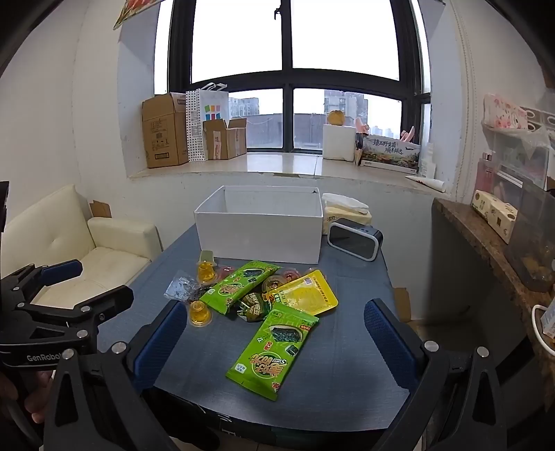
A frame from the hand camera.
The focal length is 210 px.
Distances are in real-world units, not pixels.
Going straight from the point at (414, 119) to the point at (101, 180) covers 182.2 centimetres.
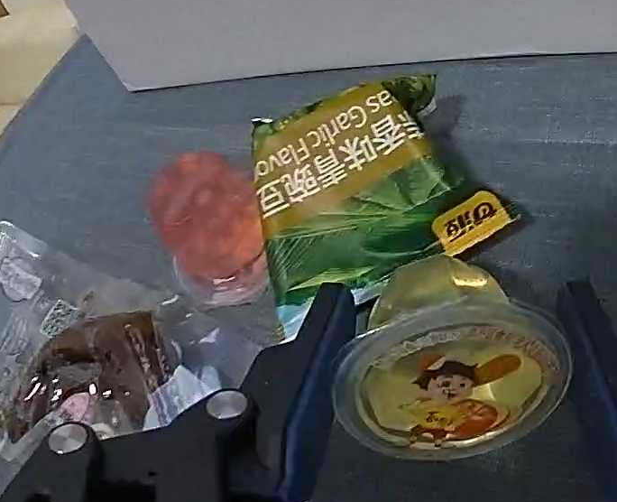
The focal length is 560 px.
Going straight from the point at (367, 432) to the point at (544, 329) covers 4.3 centimetres.
